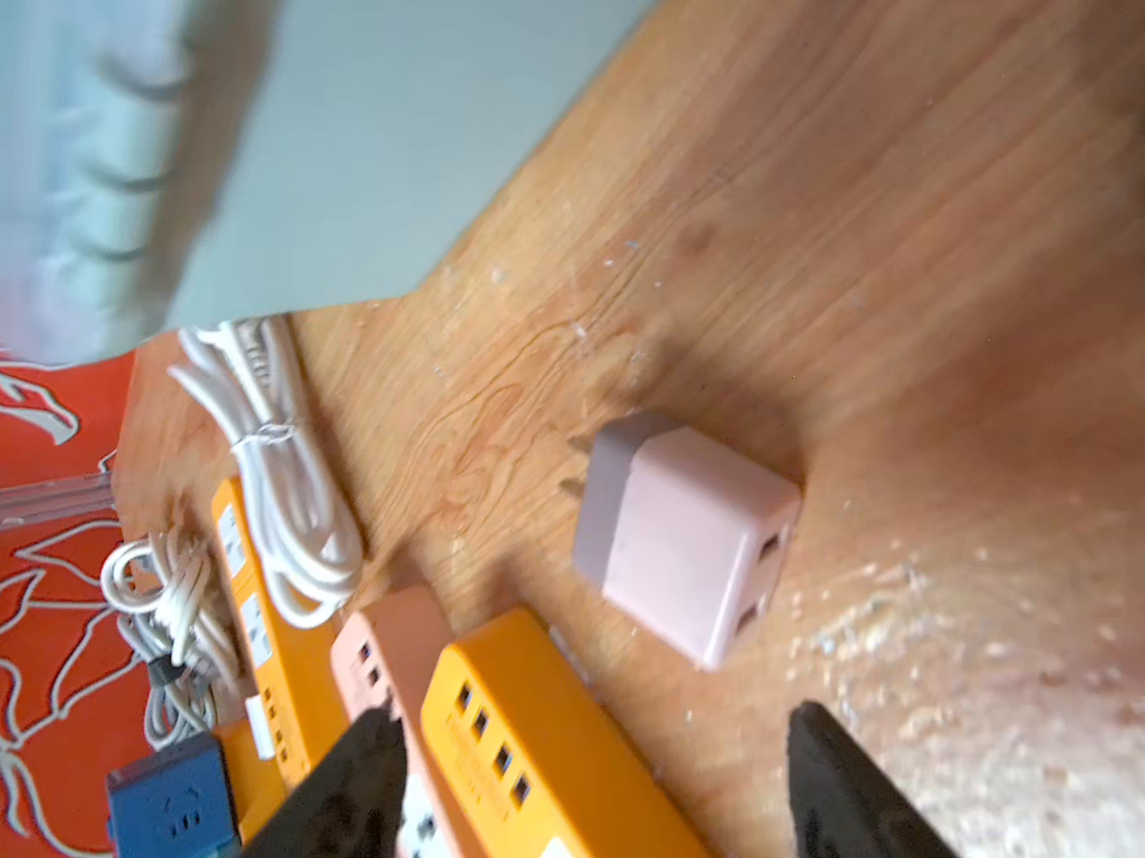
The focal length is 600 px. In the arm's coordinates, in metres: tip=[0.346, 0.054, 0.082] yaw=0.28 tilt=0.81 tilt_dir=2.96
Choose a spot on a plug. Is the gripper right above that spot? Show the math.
Plug: at (683, 538)
Spot straight below the gripper: (756, 621)
Offset right in the picture ≈ -0.014 m
Offset up in the picture ≈ 0.017 m
Picture right, in the arm's axes = (cos(yaw), sin(yaw)) = (cos(0.28), sin(0.28)) = (0.961, 0.276)
Picture up, in the arm's axes = (-sin(yaw), cos(yaw)) = (-0.276, 0.961)
Move = offset right * picture right + offset up * picture up = -0.014 * (0.961, 0.276) + 0.017 * (-0.276, 0.961) = (-0.018, 0.012) m
Target = tip + move = (0.346, 0.054) + (-0.018, 0.012) = (0.328, 0.066) m
Distance to move = sqrt((-0.018)^2 + 0.012^2) = 0.022 m
Lined up (within 0.02 m)? 0.022 >= 0.02, so no
